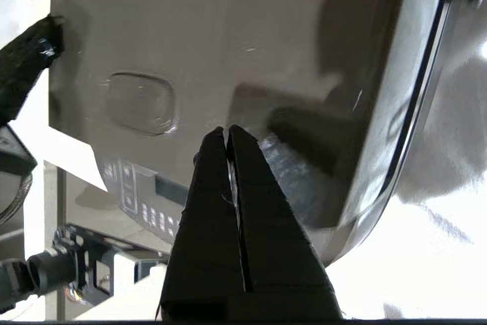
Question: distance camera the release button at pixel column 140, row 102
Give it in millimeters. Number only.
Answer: 232

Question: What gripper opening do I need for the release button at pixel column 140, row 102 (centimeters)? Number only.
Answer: 4.3

